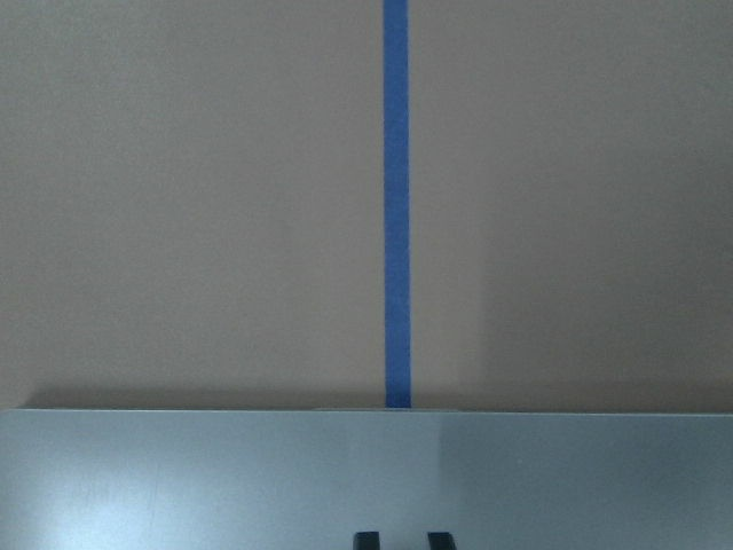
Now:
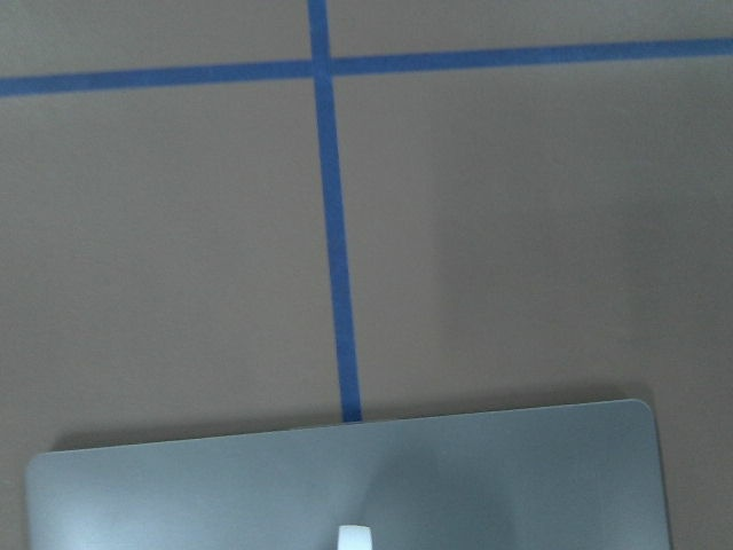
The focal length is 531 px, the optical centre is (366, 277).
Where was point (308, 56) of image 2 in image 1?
out of view
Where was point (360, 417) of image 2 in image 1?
[409, 403]
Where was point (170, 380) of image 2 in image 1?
[174, 335]
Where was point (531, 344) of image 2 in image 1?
[645, 329]
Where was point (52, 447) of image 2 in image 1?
[22, 401]
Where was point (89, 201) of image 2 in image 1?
[92, 103]
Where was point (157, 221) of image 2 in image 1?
[172, 134]
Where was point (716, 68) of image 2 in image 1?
out of view
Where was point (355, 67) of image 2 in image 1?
out of view
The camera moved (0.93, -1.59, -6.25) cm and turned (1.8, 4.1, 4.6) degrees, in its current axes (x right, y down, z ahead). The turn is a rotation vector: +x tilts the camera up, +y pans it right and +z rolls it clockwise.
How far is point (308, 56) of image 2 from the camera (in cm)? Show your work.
Same point in image 1: out of view, so can't triangulate
Estimated depth ≈ 28.5 cm
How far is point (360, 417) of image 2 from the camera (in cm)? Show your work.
Same point in image 1: (409, 403)
Lens distortion: small
Corrected for the turn = (409, 403) rotated by (-1.8, -4.1, -4.6) degrees = (382, 418)
Parallax in x = 382 - 360 = 22 px
Pixels from centre = 382 - 366 = 16 px
Depth = (focal length * move right - pixels from centre * move ahead) / parallax = (531 * 0.93 - 16 * (-6.25)) / 22 = (493.83 - (-100)) / 22 = 593.83 / 22 = 27.0 cm
